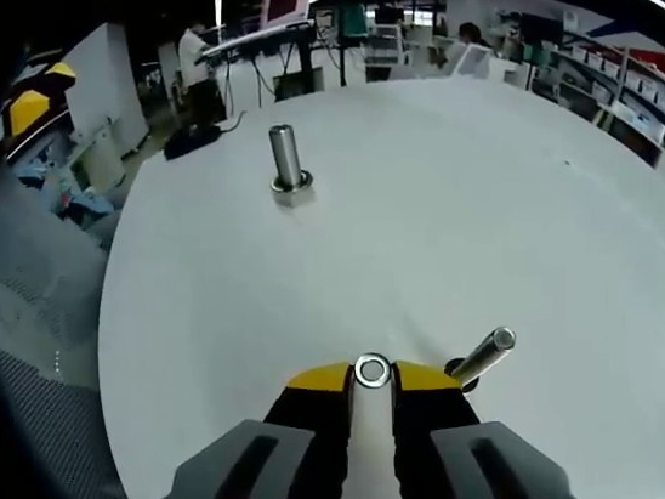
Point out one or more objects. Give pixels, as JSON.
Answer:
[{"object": "small silver ring-shaped washer", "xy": [371, 370]}]

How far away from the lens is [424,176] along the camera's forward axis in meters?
0.226

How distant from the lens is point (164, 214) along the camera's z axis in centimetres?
24.6

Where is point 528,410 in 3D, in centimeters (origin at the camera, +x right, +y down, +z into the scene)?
(9.9, 8.6, 8.4)

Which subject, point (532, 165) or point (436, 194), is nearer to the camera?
point (436, 194)

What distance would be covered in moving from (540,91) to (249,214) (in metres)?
5.076

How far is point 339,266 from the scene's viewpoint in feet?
0.548

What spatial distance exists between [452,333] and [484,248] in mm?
74

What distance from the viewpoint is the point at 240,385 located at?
0.120 meters

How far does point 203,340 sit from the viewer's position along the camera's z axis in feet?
0.460

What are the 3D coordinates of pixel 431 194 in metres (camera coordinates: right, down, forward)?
(0.084, -0.048, 0.206)

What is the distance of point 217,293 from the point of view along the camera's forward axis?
16.4 centimetres

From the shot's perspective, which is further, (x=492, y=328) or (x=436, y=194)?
(x=436, y=194)

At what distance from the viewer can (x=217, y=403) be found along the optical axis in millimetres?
113

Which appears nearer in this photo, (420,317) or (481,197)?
(420,317)

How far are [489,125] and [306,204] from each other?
1.079 ft

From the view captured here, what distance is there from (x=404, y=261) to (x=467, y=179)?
0.418 ft

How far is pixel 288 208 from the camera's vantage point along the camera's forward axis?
0.706 ft
